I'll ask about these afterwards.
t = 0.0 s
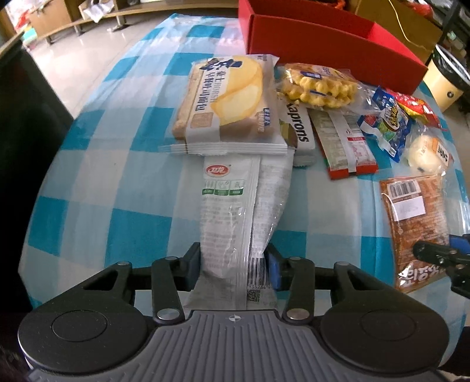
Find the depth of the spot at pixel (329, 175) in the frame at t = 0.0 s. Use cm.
18.8 cm
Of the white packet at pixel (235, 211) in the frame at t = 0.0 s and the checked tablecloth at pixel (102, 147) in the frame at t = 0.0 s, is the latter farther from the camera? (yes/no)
yes
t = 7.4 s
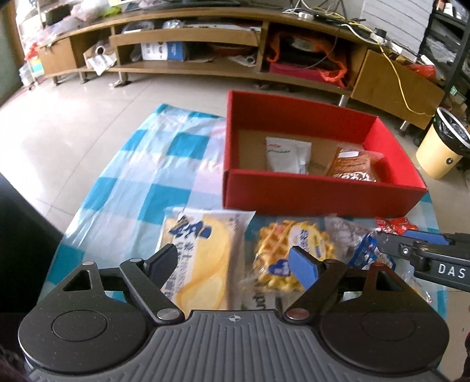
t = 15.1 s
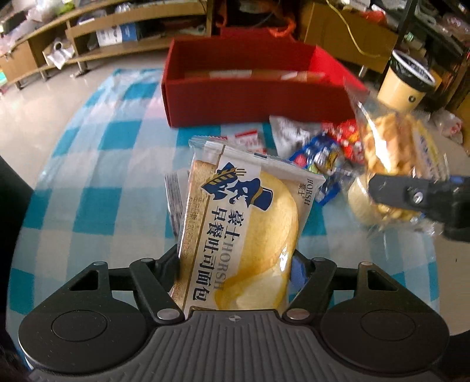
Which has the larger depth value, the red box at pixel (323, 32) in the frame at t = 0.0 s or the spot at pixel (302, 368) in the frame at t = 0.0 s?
the red box at pixel (323, 32) in the frame at t = 0.0 s
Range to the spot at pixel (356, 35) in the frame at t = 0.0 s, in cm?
18.1 cm
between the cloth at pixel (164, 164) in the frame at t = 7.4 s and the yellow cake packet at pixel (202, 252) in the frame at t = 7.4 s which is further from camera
the cloth
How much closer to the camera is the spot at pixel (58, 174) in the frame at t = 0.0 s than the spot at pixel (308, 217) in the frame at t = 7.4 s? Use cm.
8.2 cm
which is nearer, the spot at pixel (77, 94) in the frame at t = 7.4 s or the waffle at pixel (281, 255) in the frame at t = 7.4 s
the waffle at pixel (281, 255) in the frame at t = 7.4 s
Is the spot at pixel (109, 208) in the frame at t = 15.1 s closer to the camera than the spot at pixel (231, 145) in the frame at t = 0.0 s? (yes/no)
no
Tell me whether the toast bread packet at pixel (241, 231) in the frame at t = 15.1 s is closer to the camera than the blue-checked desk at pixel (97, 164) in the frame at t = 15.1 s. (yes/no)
yes
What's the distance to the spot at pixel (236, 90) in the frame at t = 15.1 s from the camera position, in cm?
23.2 cm
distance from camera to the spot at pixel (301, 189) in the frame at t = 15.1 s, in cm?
13.9 cm
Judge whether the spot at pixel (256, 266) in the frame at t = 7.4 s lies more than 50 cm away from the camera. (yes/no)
no
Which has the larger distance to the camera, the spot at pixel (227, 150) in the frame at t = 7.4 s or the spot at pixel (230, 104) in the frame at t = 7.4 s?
the spot at pixel (230, 104) in the frame at t = 7.4 s
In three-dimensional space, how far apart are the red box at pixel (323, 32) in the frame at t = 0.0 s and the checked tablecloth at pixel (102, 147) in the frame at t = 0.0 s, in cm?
27.2 cm
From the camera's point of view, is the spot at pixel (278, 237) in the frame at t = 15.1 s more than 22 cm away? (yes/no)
no
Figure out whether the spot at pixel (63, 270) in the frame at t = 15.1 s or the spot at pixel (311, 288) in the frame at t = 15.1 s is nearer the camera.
the spot at pixel (311, 288) in the frame at t = 15.1 s
